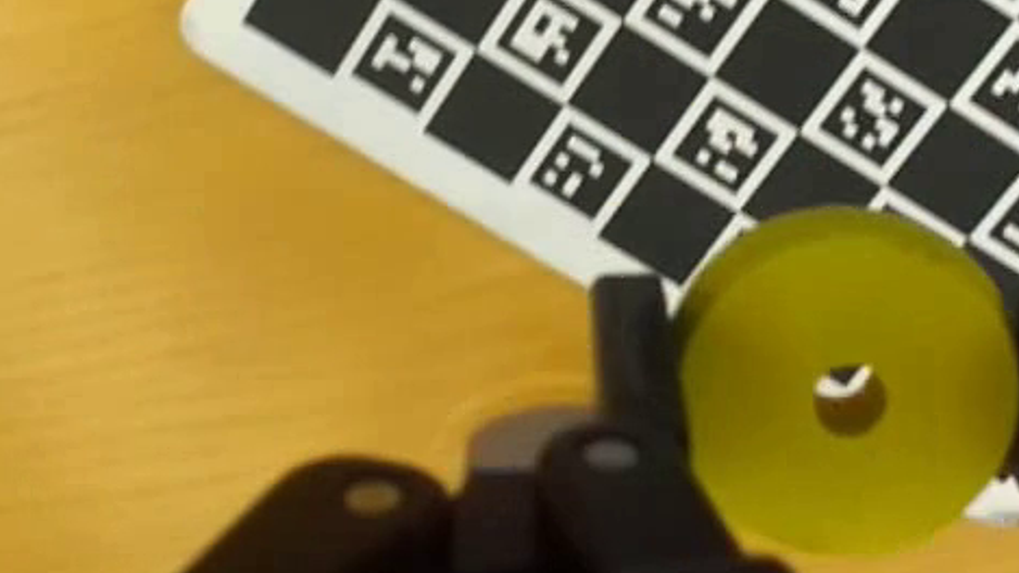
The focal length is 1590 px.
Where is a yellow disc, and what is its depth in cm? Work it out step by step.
Location: (852, 296)
Opposite edges: (833, 208), (865, 556)
Size in the image = sqrt((865 - 833)^2 + (556 - 208)^2) = 349 px
Physical size: about 3.7 cm
Depth = focal length * physical size / size in the image = 1590 * 3.7 / 349 = 16.9 cm
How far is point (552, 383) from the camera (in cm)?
34.2
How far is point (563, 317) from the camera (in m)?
0.34
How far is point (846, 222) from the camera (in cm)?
16.4
